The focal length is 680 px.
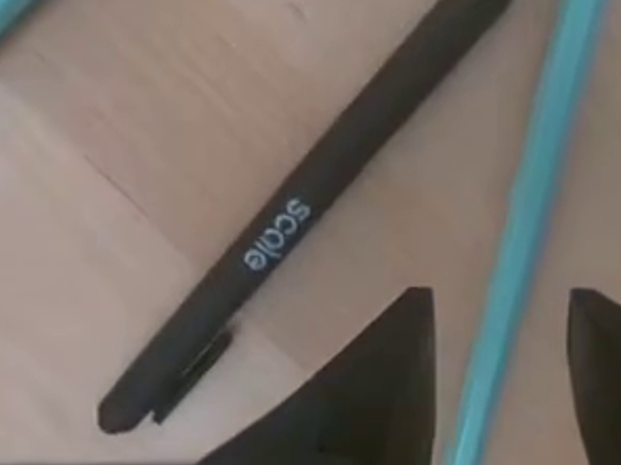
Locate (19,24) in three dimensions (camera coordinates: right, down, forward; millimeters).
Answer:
(-56, -42, 148)

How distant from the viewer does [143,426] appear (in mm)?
175

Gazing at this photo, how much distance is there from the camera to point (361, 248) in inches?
5.59

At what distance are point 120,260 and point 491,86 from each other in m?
0.090

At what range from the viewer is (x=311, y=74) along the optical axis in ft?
0.435

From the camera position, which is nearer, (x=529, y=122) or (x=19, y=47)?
(x=529, y=122)

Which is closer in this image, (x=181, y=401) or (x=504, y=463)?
(x=504, y=463)

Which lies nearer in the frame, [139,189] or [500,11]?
[500,11]

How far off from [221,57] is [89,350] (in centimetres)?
7.8

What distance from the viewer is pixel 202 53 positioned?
13.8 centimetres

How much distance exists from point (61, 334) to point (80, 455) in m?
0.034

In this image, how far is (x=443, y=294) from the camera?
14.0 centimetres

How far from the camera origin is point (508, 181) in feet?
0.418

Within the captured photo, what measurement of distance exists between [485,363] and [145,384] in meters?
0.075

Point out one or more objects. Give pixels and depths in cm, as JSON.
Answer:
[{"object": "black pen", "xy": [322, 195], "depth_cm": 13.3}]

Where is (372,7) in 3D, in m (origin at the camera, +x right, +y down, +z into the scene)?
(0.012, -0.041, 0.124)

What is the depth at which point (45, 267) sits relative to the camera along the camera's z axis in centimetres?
16.7

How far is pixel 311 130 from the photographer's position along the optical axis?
0.137 metres
